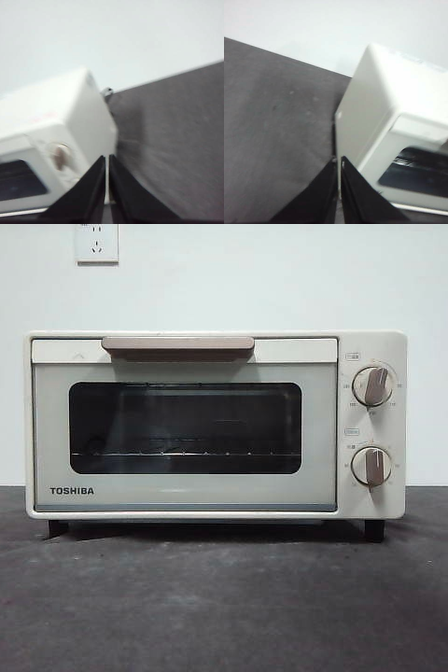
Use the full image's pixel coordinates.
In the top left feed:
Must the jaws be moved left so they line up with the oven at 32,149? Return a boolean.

true

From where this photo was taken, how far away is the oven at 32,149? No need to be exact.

0.32 metres

